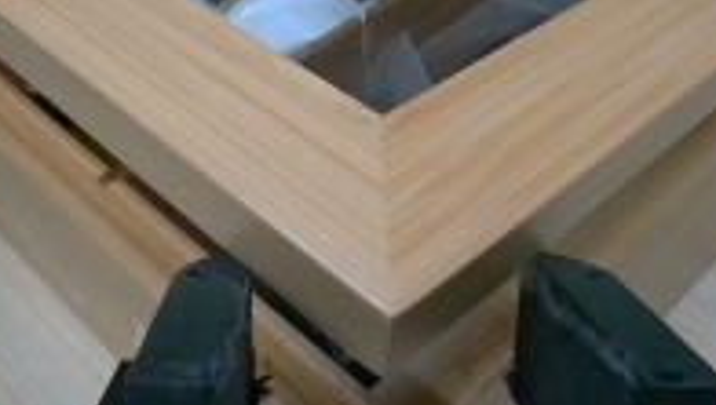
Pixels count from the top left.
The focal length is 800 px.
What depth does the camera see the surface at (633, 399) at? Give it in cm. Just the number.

6.9

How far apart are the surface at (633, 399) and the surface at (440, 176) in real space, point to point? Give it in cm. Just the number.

3.3

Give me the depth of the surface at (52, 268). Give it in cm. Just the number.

19.9

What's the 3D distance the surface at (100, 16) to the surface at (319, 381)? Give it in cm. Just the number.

6.4

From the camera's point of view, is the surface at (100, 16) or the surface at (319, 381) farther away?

surface at (100, 16)

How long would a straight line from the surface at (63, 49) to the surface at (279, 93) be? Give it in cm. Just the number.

3.3

